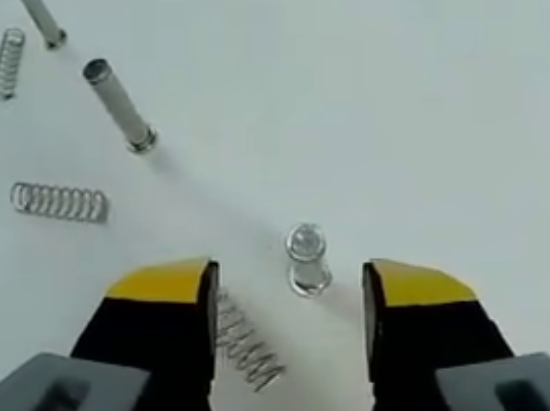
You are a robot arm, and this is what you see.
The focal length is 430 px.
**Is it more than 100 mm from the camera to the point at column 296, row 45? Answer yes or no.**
Yes.

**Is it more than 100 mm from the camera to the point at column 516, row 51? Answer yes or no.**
Yes.

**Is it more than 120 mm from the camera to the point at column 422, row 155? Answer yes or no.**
Yes.

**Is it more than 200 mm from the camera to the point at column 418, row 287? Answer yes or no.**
No.

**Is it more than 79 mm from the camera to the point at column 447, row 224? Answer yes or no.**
Yes.

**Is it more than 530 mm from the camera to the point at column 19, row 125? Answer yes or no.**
No.

